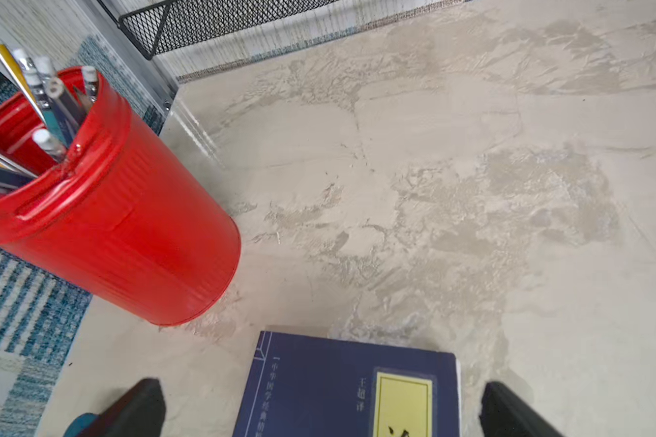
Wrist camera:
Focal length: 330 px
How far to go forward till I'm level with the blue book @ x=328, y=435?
~0.044 meters.

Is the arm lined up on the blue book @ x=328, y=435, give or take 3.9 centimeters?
Nope.

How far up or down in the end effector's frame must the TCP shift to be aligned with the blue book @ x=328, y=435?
Down: 0.093 meters.

